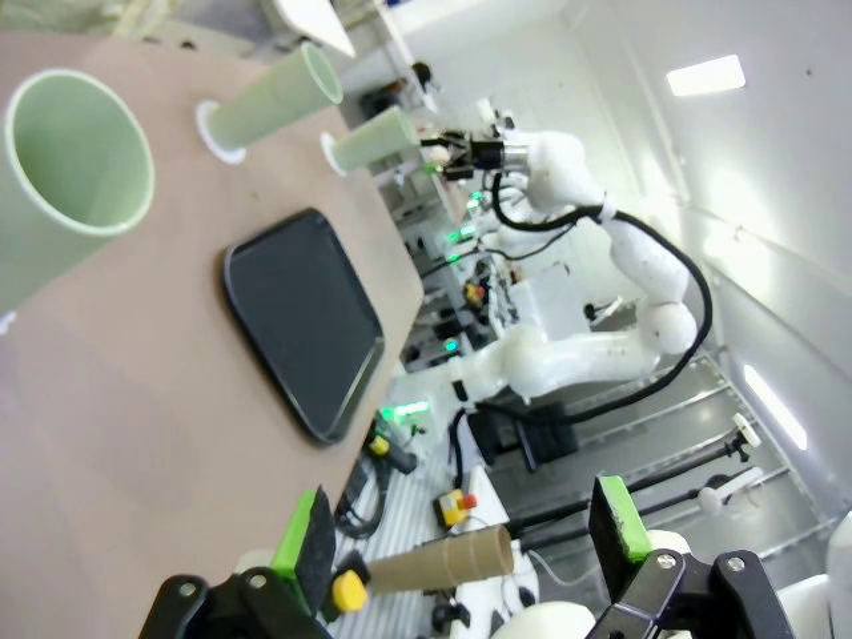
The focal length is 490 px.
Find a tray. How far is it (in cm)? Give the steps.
Position in the image: (302, 320)
Opposite edges: (262, 233), (356, 408)
Span in pixels = sqrt((356 - 262)**2 + (408 - 233)**2) = 199 px
Physical span ~ 26.3 cm
Depth = focal length * physical span / span in pixels = 490 * 26.3 / 199 = 64.8 cm
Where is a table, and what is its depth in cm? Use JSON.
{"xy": [120, 372], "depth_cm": 32.3}
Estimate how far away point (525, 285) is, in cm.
273.2
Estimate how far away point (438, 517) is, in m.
1.156
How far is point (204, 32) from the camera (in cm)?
225.2
